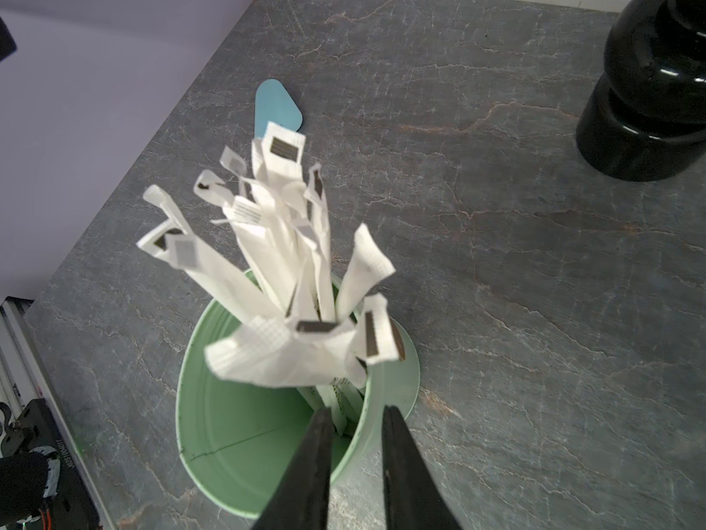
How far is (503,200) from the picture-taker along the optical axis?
281mm

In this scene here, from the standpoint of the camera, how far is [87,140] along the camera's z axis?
470mm

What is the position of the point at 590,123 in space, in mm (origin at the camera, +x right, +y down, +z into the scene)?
(202, -113, 250)

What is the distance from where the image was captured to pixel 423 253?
29.2cm

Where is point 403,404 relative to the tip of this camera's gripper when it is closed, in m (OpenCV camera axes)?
(0.040, 0.056, 0.145)

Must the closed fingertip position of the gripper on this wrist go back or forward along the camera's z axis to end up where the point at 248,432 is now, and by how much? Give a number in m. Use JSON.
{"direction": "forward", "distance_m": 0.087}

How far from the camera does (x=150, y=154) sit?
490 mm

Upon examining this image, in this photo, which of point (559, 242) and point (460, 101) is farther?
point (460, 101)

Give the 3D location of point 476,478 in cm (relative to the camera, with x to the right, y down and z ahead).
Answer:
(9.4, 15.2, 22.9)

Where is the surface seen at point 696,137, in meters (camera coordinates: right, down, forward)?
(0.237, -0.082, 0.202)

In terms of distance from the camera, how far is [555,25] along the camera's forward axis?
31.5 centimetres

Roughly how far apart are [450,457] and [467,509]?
3.2cm

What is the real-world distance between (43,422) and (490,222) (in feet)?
1.903

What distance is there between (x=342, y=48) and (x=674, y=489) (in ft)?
1.715

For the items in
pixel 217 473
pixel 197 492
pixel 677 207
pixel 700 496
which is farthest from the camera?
pixel 197 492

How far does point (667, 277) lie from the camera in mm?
225

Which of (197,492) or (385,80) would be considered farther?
(385,80)

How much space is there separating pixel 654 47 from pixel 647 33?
11 millimetres

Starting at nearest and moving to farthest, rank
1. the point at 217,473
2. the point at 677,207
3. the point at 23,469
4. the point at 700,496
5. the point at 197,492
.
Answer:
the point at 217,473
the point at 700,496
the point at 677,207
the point at 197,492
the point at 23,469

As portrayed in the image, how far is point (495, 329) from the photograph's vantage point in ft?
0.833

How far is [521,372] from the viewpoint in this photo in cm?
23.9

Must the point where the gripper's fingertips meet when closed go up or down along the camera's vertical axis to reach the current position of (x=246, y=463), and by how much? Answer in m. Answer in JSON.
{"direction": "down", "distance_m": 0.052}

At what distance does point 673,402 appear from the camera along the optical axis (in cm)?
20.6

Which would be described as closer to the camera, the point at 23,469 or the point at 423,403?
the point at 423,403

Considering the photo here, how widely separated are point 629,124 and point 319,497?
29.6cm

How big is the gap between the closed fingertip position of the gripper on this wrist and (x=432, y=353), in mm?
184

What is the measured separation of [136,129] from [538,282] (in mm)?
630
